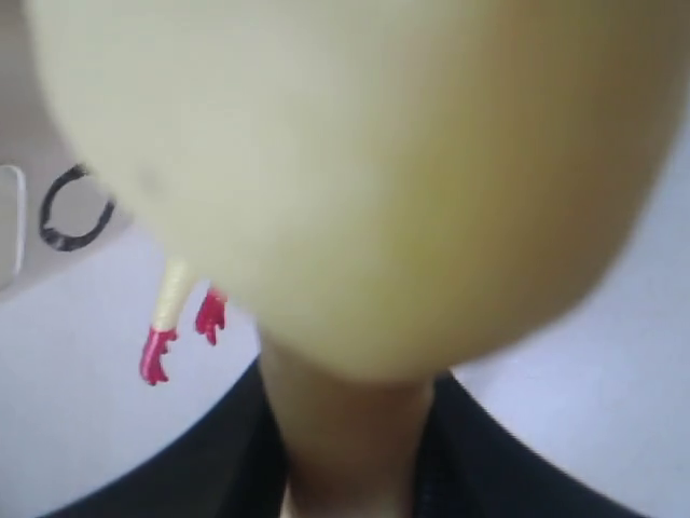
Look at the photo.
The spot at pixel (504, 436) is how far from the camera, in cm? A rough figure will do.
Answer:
That's 8 cm.
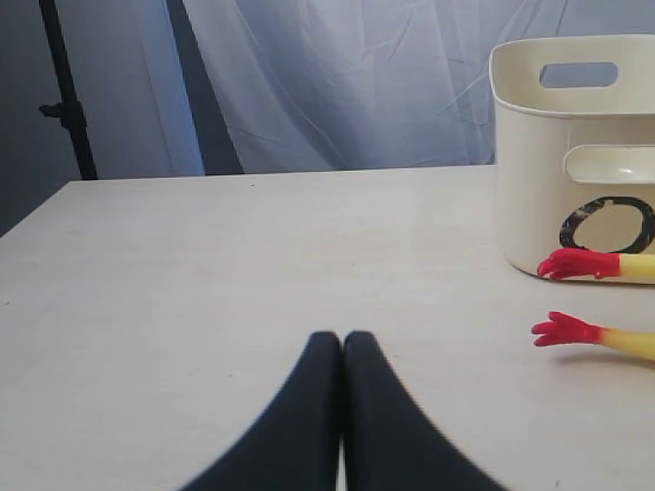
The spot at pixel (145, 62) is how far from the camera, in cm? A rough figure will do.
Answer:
That's 104 cm.
